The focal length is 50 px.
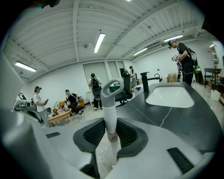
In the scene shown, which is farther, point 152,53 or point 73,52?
point 152,53

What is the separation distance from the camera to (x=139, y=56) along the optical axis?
3.732 m

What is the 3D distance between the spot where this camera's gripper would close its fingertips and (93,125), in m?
0.042

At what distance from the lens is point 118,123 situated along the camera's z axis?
8.4 cm

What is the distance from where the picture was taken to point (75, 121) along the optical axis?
4.902 ft

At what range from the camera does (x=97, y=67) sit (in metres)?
3.380

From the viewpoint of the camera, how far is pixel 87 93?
9.107ft

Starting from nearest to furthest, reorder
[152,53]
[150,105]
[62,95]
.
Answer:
[150,105]
[62,95]
[152,53]

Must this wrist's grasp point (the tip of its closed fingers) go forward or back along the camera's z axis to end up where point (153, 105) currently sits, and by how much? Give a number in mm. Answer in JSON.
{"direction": "forward", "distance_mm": 120}

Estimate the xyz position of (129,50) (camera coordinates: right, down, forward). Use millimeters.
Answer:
(1237, -2915, 2990)

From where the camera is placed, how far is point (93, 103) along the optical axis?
2912mm

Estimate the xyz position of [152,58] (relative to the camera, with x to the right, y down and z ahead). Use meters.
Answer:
(3.177, -2.560, 3.098)

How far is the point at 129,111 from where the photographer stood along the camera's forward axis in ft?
0.821

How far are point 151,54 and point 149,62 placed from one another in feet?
2.302

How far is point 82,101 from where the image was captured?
8.132ft

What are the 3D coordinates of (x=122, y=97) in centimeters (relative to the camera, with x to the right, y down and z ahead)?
(28.0, 14.8, 138.5)

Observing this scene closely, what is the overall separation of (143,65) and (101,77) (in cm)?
373.5

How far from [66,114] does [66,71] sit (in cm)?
263.4

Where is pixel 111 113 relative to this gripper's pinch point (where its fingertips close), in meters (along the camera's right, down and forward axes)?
(0.006, -0.020, -0.028)

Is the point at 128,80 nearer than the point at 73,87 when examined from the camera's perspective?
Yes

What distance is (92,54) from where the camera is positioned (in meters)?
2.724

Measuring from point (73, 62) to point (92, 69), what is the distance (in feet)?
4.172

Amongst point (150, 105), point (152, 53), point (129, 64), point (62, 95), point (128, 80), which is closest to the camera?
point (150, 105)

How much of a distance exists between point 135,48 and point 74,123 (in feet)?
16.749

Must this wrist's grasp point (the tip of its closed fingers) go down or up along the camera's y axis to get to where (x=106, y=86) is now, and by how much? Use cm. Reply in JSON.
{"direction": "up", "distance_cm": 6.1}

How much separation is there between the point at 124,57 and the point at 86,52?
2.937m
